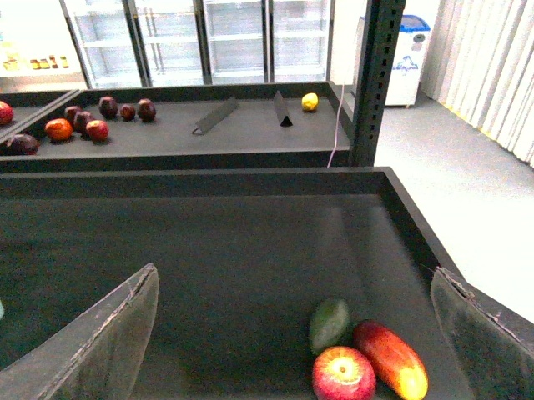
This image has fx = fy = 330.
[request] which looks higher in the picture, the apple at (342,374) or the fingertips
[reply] The fingertips are higher in the picture.
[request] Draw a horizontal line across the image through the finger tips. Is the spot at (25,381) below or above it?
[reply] The spot at (25,381) appears below the finger tips in the image.
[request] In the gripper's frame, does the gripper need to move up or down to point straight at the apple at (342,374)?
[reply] Shift down.
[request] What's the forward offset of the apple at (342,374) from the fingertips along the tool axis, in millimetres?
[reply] Approx. 175 millimetres.
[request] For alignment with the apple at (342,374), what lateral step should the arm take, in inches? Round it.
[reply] Just about 3 inches right.
